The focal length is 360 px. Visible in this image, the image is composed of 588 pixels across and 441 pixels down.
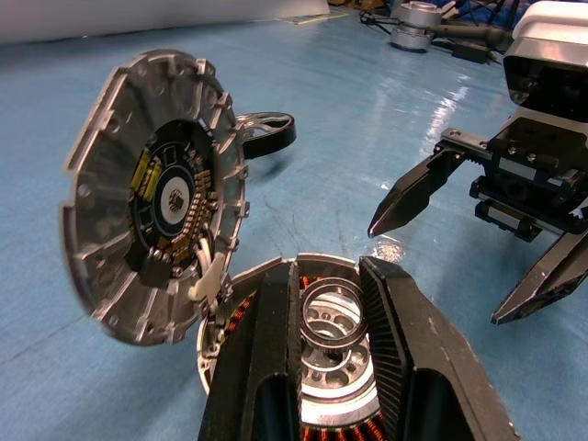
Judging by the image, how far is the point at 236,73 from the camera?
1.529ft

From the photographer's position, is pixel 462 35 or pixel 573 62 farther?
pixel 462 35

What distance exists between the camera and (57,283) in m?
0.180

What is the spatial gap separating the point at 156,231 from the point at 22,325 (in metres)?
0.100

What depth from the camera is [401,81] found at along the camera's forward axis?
1.766 ft

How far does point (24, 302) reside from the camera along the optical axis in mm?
169

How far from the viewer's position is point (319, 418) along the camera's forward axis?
116mm

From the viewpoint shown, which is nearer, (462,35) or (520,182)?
(520,182)

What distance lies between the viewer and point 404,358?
0.215 ft

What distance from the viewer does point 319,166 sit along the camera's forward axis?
1.007ft

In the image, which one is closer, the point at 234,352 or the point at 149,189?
the point at 234,352

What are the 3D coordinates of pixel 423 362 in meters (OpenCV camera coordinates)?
(0.022, 0.024, 0.063)

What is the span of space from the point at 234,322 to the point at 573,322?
19.2 cm

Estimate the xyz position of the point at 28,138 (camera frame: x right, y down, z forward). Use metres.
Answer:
(-0.212, -0.071, 0.283)

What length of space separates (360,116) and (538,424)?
33.0cm

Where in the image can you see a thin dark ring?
(333, 311)

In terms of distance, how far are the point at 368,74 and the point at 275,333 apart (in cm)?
54.4

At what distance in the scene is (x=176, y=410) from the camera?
14.1 centimetres
